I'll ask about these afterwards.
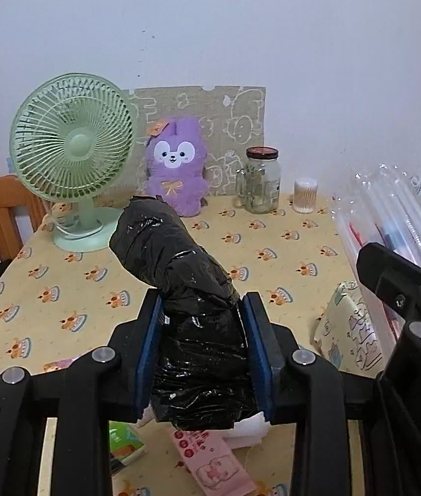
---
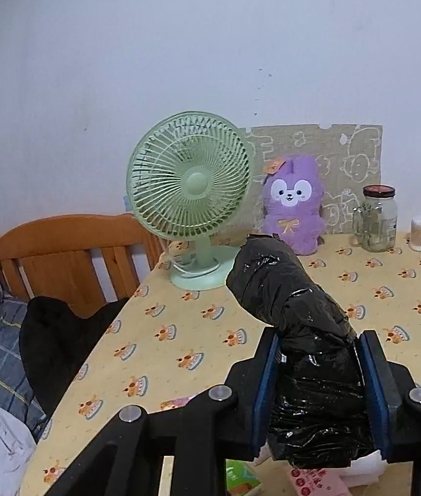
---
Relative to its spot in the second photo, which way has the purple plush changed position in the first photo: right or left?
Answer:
left
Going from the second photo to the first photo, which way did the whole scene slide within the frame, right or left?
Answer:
left
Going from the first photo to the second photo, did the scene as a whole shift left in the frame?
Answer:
no
